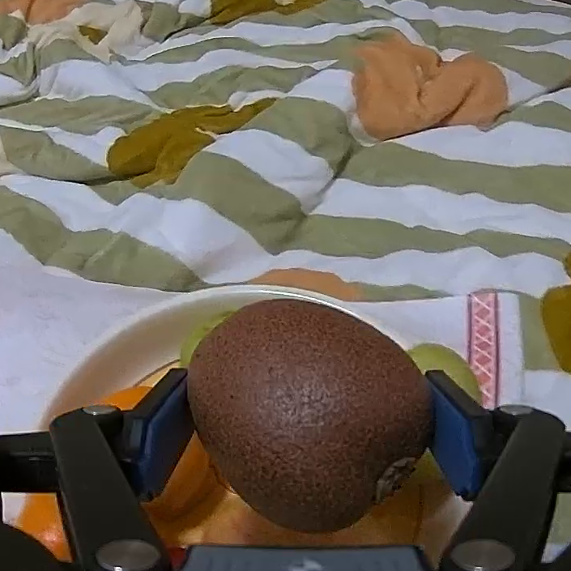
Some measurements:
width across the brown kiwi: 4.5 cm.
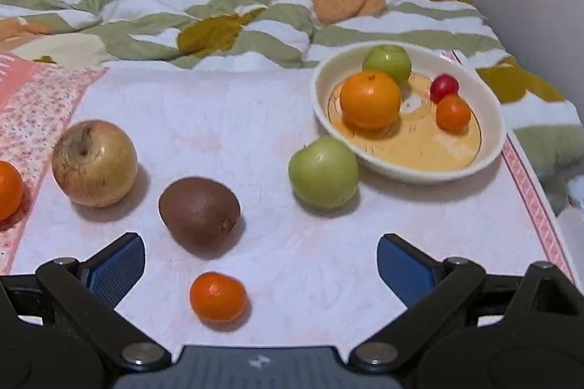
width across the green apple located at [325, 168]: 5.5 cm.
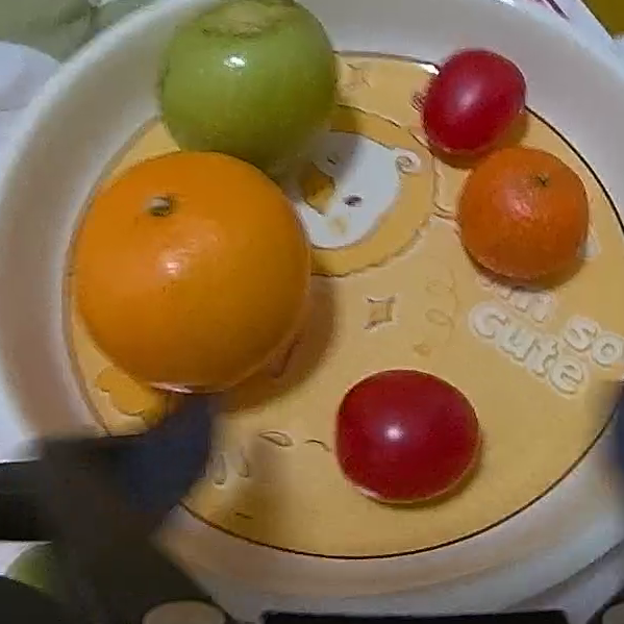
width across the red tomato-like fruit located at [408, 439]: 3.3 cm.
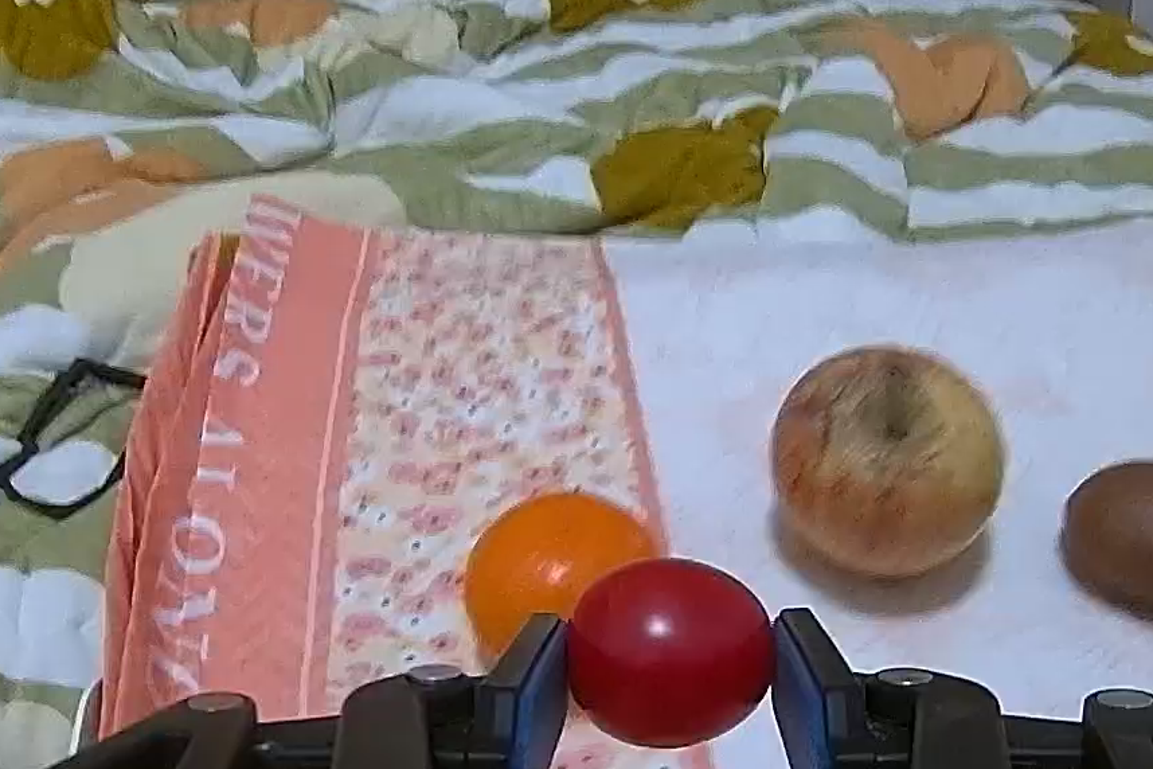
width across the large apple located at [890, 459]: 7.0 cm.
